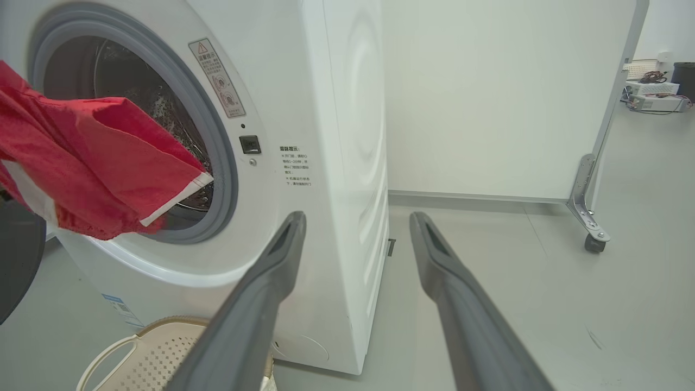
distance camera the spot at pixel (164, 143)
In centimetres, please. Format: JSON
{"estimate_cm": 29.3}
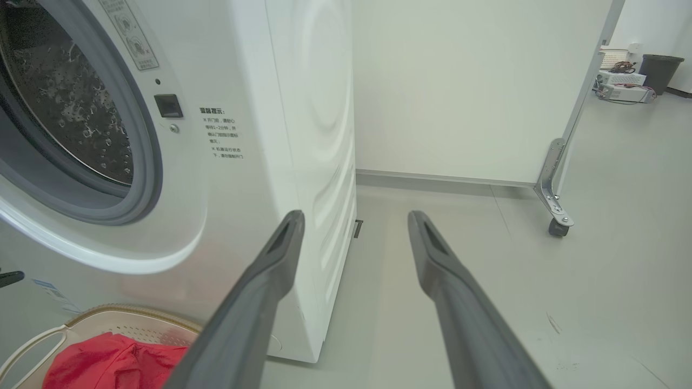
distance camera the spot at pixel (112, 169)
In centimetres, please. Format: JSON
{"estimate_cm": 57.2}
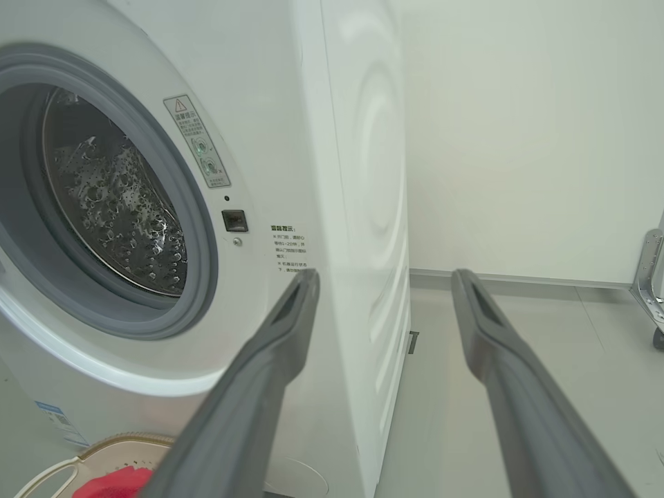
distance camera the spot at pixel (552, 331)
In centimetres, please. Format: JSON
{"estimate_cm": 81.4}
